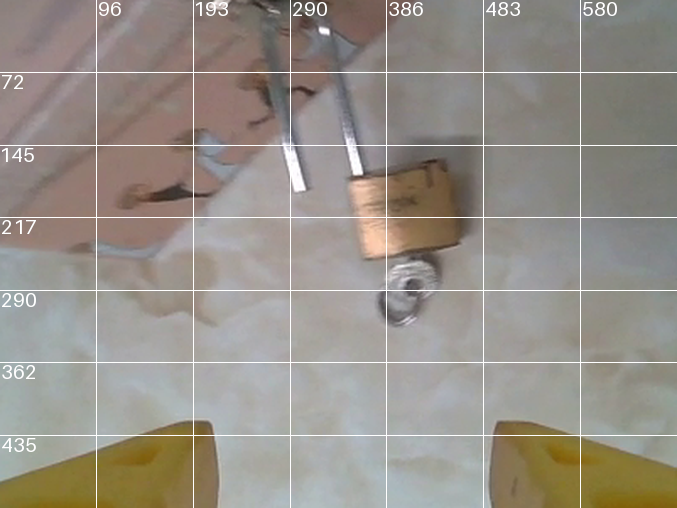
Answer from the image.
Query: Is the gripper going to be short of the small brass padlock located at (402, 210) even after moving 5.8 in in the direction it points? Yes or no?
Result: no
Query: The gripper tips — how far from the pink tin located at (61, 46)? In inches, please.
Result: 5.3 in
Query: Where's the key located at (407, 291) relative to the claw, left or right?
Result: right
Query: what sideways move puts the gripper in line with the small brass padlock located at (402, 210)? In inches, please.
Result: 0.6 in right
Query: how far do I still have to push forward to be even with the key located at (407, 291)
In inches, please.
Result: 4.2 in
